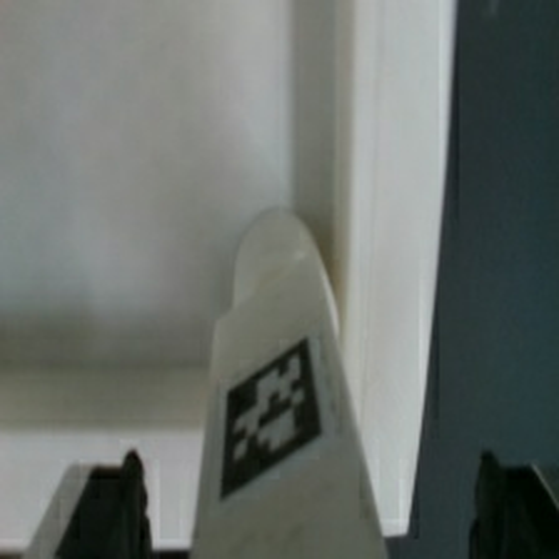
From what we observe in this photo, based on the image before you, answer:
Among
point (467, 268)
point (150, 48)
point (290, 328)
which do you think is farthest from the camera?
point (467, 268)

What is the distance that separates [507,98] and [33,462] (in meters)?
0.173

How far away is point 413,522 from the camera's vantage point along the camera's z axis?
17.7cm

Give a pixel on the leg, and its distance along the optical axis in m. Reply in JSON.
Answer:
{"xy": [288, 400], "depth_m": 0.081}

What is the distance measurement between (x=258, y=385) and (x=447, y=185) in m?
0.094

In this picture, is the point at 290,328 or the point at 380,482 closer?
the point at 290,328

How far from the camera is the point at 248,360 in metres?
0.095

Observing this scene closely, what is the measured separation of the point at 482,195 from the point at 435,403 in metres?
0.051

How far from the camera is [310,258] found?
0.110m

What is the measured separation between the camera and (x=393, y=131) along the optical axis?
0.368ft

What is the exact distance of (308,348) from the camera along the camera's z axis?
8.8cm

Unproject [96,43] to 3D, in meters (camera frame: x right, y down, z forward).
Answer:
(-0.059, -0.041, 0.125)

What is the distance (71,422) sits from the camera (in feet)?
0.410

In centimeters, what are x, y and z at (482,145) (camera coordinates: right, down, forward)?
(7.3, -2.7, 14.5)

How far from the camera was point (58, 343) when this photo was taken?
0.142 m

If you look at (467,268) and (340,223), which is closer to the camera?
(340,223)

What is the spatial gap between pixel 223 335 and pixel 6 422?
0.074 meters

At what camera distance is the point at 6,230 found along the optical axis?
0.438ft
